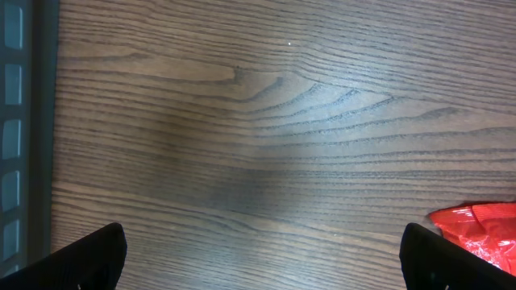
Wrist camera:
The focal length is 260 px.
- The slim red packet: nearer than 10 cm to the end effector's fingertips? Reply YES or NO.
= NO.
